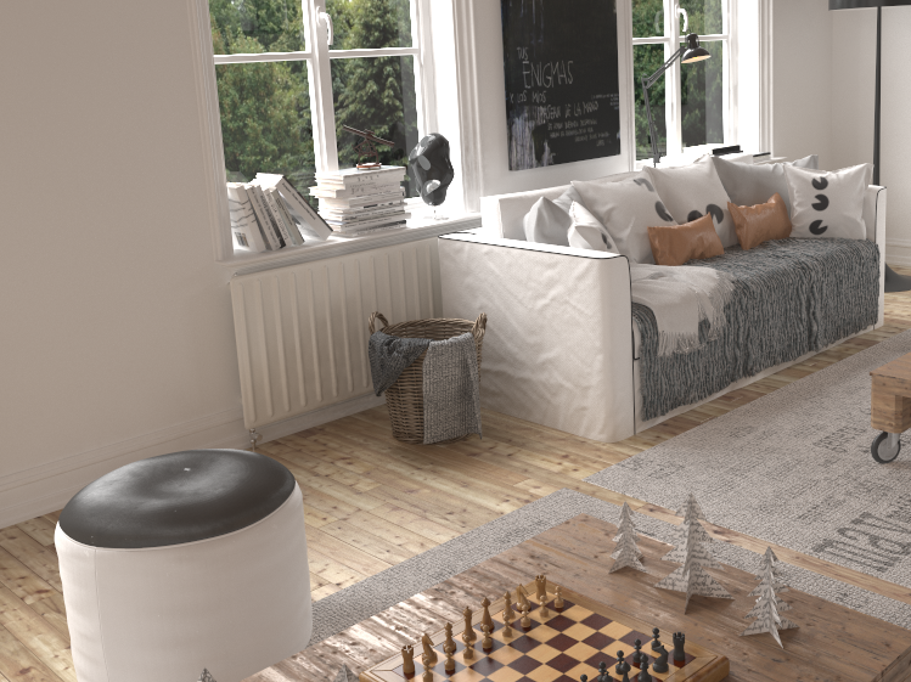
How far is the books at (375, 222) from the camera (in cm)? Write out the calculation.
Opposite edges: (329, 225), (410, 214)
Actual size: about 31.1 cm
Apparent size = sqrt((410 - 329)^2 + (225 - 214)^2) = 82 px
Focal length: about 1080 px
Depth = focal length * actual size / apparent size = 1080 * 31.1 / 82 = 409.6 cm
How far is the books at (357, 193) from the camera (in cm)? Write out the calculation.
Opposite edges: (309, 193), (403, 191)
Actual size: about 35.5 cm
Apparent size = sqrt((403 - 309)^2 + (193 - 191)^2) = 94 px
Depth = focal length * actual size / apparent size = 1080 * 35.5 / 94 = 407.9 cm
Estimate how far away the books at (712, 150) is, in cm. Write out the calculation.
Opposite edges: (684, 151), (740, 148)
Actual size: about 29.5 cm
Apparent size = sqrt((740 - 684)^2 + (151 - 148)^2) = 56 px
Depth = focal length * actual size / apparent size = 1080 * 29.5 / 56 = 568.9 cm
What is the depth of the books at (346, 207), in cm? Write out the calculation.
Opposite edges: (318, 206), (403, 206)
Actual size: about 32.0 cm
Apparent size = 403 - 318 = 85 px
Depth = focal length * actual size / apparent size = 1080 * 32.0 / 85 = 406.6 cm
